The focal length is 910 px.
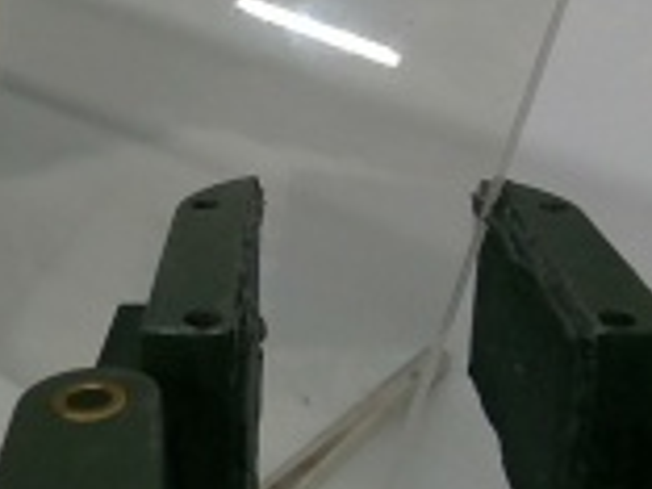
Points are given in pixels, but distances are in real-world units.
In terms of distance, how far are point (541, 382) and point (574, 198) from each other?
0.120m

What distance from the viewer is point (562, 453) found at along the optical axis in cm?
8.0

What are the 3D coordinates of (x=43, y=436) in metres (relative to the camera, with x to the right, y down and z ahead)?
(-0.020, 0.014, 0.066)

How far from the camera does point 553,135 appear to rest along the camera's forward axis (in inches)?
8.17

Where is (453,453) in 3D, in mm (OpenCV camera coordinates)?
(22, 37, 163)

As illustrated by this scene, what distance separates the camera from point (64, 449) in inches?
2.56

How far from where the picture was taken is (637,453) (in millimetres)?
78

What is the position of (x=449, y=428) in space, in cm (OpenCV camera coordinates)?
(2.2, 3.3, 16.6)

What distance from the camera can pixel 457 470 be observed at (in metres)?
0.160

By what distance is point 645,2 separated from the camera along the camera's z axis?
0.767ft

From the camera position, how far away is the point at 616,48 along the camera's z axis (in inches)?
8.83

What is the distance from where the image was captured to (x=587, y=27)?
229 millimetres

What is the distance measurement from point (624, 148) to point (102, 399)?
0.160 meters

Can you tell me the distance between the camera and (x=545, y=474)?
8.3 centimetres
